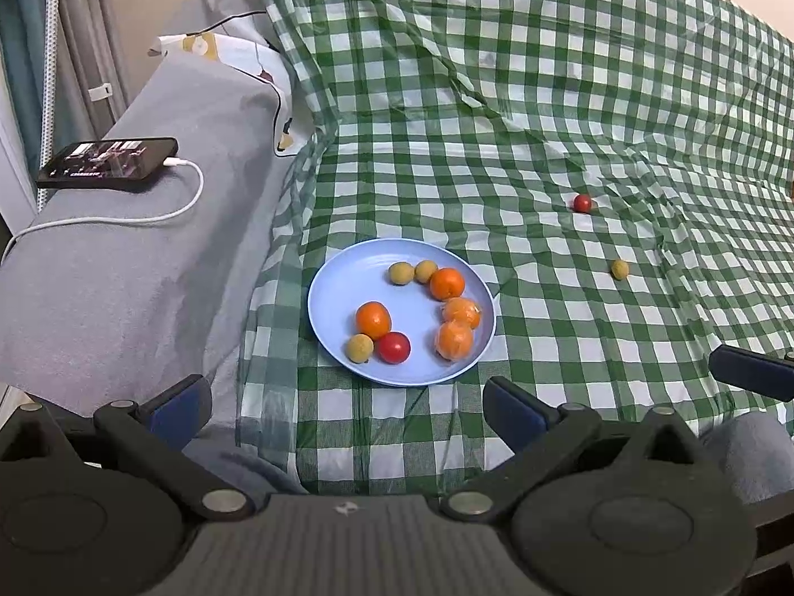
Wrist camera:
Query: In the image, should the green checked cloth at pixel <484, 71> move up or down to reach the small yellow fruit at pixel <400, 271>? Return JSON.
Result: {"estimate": "down"}
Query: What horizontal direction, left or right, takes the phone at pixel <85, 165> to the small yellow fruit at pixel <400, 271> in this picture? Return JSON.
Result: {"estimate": "right"}
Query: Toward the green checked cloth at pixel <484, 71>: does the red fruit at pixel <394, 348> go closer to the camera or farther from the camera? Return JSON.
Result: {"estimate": "farther"}
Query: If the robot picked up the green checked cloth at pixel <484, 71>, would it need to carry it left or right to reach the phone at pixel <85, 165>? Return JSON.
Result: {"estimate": "left"}
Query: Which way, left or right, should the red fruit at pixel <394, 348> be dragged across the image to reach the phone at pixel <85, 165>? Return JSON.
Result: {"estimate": "left"}
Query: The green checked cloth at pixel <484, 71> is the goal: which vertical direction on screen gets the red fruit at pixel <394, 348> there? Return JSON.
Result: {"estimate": "up"}
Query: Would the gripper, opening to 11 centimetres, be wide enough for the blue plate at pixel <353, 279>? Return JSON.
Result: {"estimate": false}
